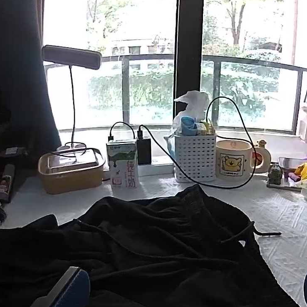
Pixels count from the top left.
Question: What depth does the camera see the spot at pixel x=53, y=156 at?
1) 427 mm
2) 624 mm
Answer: 2

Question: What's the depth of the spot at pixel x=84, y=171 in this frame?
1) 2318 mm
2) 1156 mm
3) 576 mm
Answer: 3

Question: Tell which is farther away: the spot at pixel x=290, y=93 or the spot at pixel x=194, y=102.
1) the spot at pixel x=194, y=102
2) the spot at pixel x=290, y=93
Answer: 2

